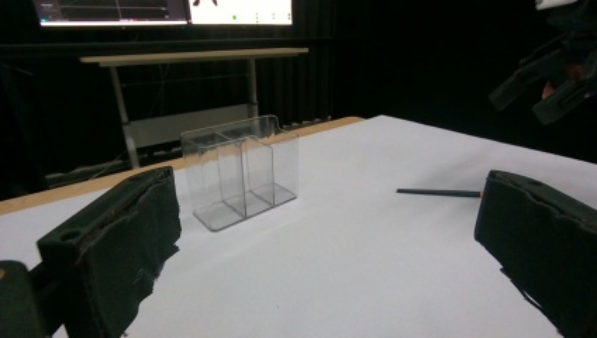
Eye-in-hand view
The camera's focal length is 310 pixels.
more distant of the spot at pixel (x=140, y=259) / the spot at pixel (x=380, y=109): the spot at pixel (x=380, y=109)
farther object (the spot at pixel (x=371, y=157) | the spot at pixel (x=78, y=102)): the spot at pixel (x=78, y=102)
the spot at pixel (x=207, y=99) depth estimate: 2.10 m
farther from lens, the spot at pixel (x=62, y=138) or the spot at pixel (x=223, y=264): the spot at pixel (x=62, y=138)
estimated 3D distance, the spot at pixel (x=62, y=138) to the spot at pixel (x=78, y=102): 0.25 m
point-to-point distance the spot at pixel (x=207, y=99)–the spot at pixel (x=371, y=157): 1.78 m
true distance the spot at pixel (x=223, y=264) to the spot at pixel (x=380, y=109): 1.50 m
